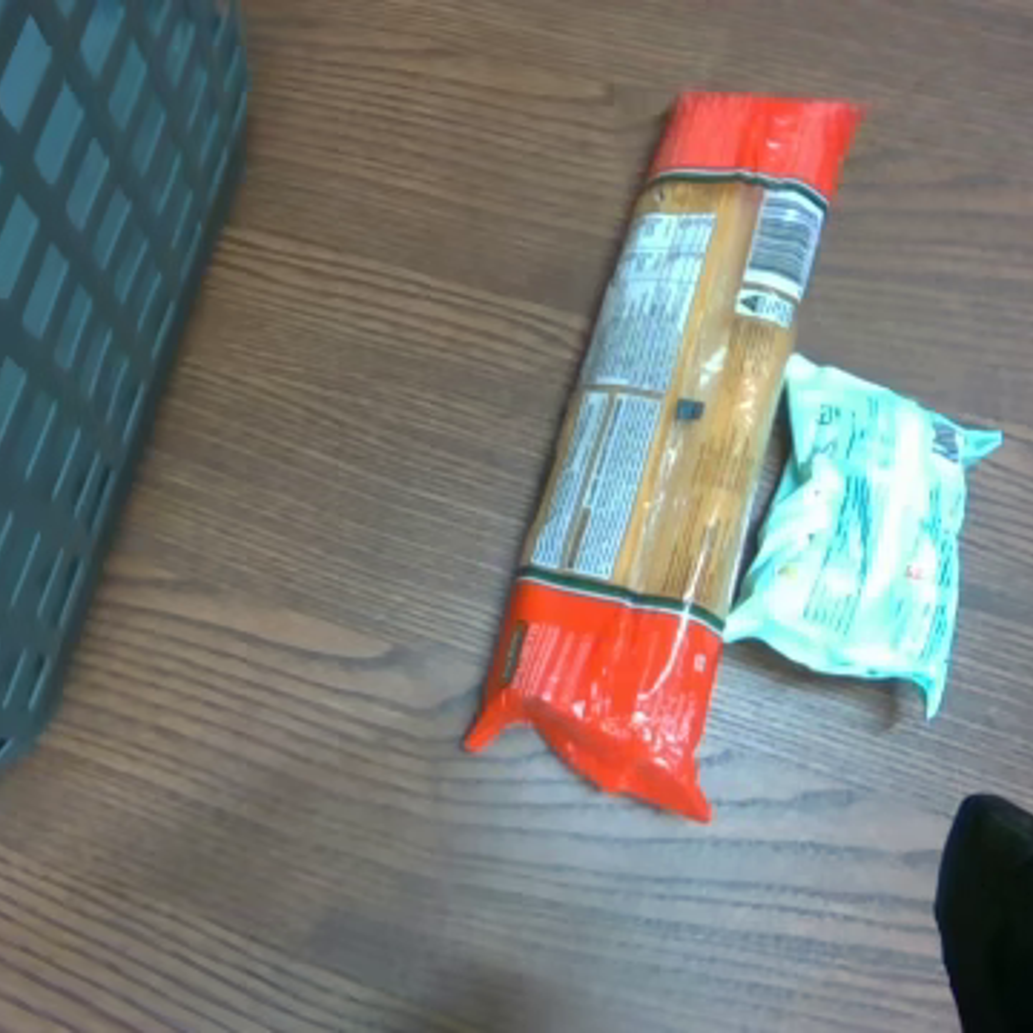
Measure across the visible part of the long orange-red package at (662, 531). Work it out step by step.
Actual span ≈ 28.2 cm
Opposite edges: (588, 776), (794, 101)
Span in the image = √((794 - 588)² + (776 - 101)²) = 706 px
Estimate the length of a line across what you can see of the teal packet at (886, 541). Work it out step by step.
Actual span ≈ 6.6 cm
Opposite edges: (770, 514), (957, 558)
Span in the image = √((957 - 770)² + (558 - 514)²) = 192 px
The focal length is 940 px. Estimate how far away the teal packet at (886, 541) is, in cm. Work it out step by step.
Distance from the camera = focal length · actual span / span in the image = 940 · 6.6 / 192 = 32.3 cm
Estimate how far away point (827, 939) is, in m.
0.331
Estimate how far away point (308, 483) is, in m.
0.391
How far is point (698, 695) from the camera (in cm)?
32.6
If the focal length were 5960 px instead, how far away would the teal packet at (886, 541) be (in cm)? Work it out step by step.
Distance from the camera = focal length · actual span / span in the image = 5960 · 6.6 / 192 = 204.9 cm
